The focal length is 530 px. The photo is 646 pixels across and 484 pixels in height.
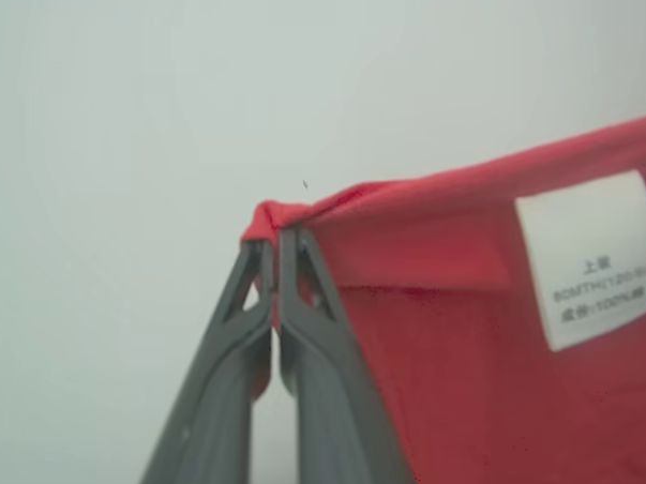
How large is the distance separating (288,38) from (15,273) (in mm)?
378

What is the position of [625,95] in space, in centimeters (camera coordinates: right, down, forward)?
(33.4, -16.3, 59.6)

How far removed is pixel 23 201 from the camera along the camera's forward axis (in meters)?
0.50

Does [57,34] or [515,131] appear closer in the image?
[57,34]

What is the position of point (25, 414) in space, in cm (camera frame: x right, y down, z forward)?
(-32.2, 18.9, 52.9)

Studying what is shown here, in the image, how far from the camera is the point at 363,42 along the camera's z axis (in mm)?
542

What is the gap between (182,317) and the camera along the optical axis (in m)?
0.55

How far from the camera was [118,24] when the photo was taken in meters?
0.50

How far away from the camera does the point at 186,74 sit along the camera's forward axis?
0.52 m

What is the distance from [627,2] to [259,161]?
17.28 inches

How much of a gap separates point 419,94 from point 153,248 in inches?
12.88

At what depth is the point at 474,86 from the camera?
56.8 cm

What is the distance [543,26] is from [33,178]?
565mm

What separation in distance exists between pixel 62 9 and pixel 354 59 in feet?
0.99

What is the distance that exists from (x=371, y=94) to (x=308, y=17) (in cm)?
10.3

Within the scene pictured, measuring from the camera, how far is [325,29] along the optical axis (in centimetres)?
53.3

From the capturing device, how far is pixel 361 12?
0.54m

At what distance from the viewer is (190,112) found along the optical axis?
52.1 centimetres

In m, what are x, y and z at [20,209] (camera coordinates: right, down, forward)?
(-0.313, -0.034, 0.504)
